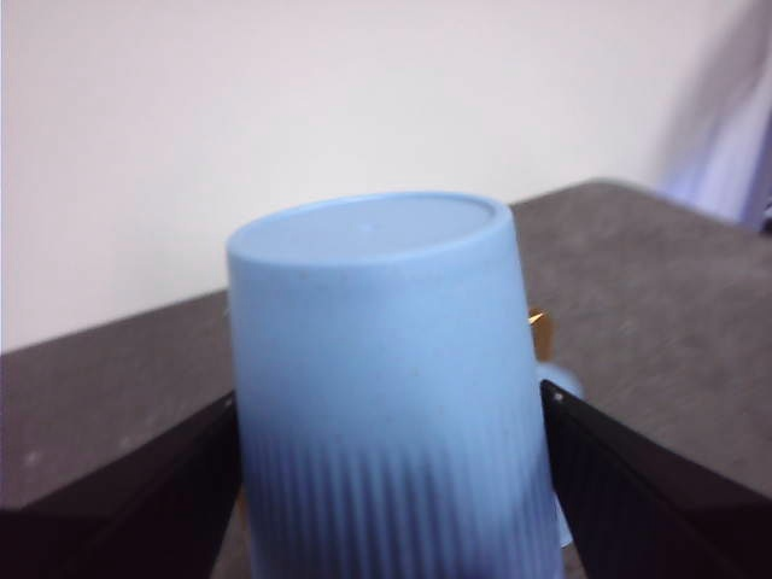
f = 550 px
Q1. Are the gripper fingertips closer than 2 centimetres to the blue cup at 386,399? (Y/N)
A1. N.

